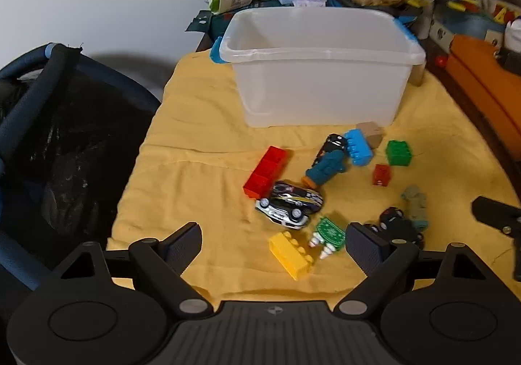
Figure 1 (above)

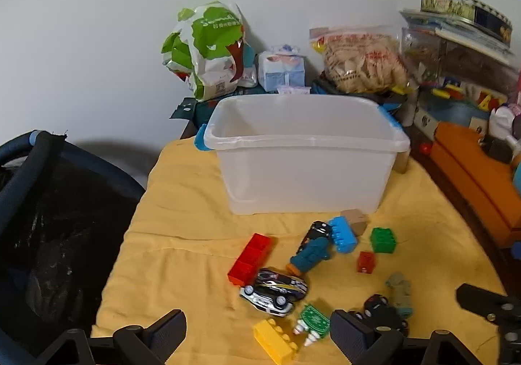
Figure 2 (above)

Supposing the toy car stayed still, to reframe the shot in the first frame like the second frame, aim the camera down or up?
Up

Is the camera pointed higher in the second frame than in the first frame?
Yes

